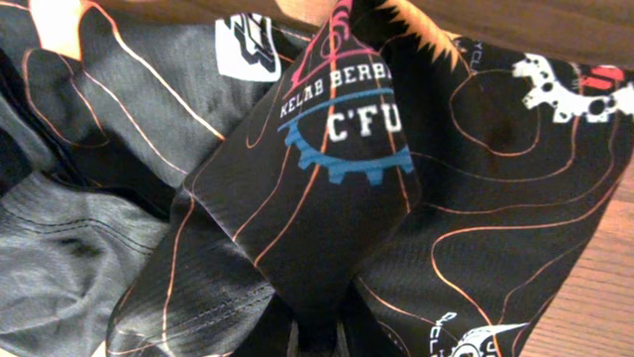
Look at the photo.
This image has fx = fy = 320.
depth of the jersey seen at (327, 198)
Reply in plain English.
The camera sees the jersey seen at (327, 198) at a depth of 0.078 metres.

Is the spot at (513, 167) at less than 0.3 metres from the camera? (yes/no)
Yes.

